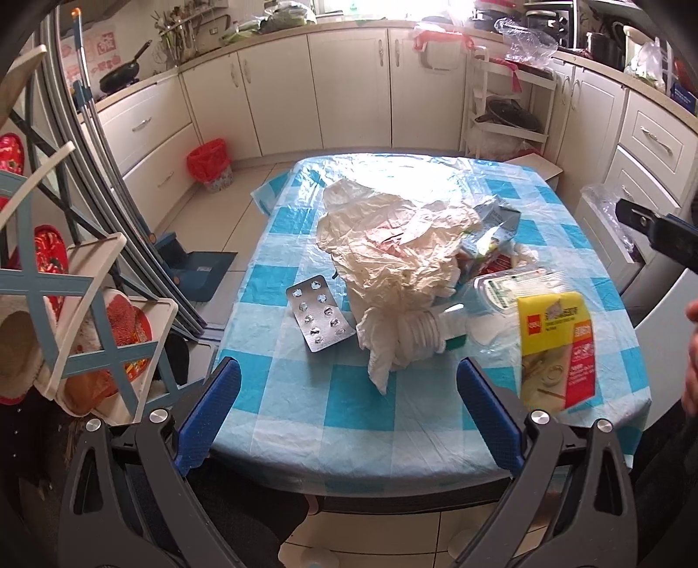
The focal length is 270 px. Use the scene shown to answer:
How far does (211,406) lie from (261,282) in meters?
0.226

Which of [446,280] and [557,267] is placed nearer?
[446,280]

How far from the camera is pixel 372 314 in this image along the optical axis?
19.8 centimetres

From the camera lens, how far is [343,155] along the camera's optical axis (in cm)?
47.9

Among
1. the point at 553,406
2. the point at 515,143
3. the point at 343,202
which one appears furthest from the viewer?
the point at 515,143

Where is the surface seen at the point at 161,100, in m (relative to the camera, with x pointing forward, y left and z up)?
(0.875, 0.948, 0.935)

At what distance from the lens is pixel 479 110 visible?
0.934 m

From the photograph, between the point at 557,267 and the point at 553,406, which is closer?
the point at 553,406

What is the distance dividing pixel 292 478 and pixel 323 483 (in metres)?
0.026

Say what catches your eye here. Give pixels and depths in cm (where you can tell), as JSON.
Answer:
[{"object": "crumpled cream plastic bag", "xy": [392, 249], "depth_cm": 22.1}, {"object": "blue-checked table", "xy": [392, 406], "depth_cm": 20.0}, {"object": "silver blister pack", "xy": [320, 319], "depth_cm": 26.1}, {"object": "crushed clear bottle", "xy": [425, 332]}, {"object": "red-lined bin", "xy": [209, 164], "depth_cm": 118.6}, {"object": "clear box", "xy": [514, 290]}]

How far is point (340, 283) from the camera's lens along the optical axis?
0.289 meters

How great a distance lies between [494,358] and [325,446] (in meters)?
0.166

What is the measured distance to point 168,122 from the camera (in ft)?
3.239

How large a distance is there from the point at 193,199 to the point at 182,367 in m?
1.211

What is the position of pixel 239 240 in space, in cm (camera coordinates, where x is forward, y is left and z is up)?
(103.6, 44.4, 18.1)

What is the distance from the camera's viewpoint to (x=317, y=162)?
1.535 ft

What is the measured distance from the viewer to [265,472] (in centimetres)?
18.3

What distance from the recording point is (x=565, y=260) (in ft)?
0.915
